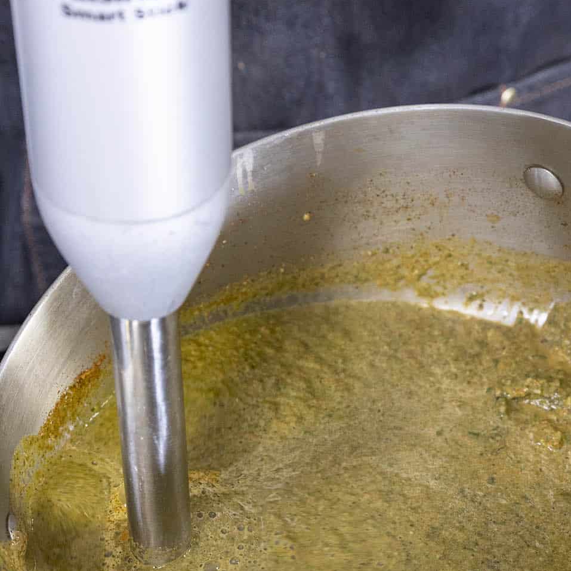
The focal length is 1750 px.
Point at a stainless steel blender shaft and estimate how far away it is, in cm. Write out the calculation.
Location: (153, 434)
Edge pixels: (144, 323), (161, 563)
Apparent size = sqrt((161 - 144)**2 + (563 - 323)**2) = 241 px
Real size ~ 9.0 cm
Depth = focal length * real size / apparent size = 1750 * 9.0 / 241 = 65.4 cm
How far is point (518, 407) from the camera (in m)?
0.80
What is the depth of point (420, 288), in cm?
88.6
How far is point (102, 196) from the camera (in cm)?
54.2
